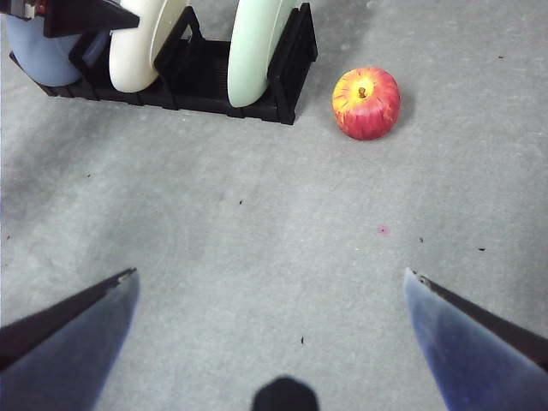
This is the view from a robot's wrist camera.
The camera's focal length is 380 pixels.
**How much lateral travel brings the tool tip in line with the apple at 366,93? Roughly is fine.**
9 cm right

**State the up/down offset of the apple at 366,93 from the gripper's pointing line in the gripper's own frame. Roughly is fine.**
4 cm up

**Estimate how far from the lens the apple at 366,93 is. Roughly is fine.**
39 cm

